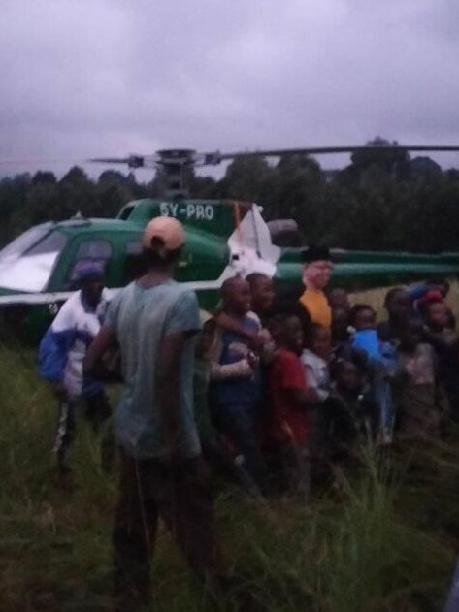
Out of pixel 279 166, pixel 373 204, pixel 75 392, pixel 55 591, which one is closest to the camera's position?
pixel 55 591

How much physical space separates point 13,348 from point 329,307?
12.1 ft

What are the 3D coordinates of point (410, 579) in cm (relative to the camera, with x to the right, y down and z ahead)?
(68, 103, 414)

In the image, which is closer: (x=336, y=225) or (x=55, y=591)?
(x=55, y=591)

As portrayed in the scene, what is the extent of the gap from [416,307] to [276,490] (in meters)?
2.15

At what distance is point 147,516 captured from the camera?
168 inches

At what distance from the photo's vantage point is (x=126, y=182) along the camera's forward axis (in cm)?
1738

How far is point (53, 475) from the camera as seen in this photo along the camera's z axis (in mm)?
6343

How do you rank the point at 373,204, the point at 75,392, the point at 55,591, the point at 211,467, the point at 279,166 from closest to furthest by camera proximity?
the point at 55,591 < the point at 211,467 < the point at 75,392 < the point at 373,204 < the point at 279,166

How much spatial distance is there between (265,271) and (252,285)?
4296mm

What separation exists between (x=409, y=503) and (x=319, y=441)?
1.23m

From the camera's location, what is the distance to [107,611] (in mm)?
4251

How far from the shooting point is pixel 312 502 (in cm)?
526

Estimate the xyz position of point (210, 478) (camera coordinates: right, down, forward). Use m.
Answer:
(-0.09, 0.77, 4.86)

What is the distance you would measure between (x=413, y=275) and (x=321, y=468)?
7.10m

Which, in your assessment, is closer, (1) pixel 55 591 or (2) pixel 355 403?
(1) pixel 55 591

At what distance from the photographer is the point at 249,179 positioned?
55.1 feet

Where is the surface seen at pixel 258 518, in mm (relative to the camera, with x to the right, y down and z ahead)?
(131, 957, 4931)

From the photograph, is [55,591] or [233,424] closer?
[55,591]

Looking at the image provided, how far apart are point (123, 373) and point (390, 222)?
9604mm

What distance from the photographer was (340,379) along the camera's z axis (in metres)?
6.21

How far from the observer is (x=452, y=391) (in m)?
6.28

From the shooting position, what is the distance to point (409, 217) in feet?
46.0
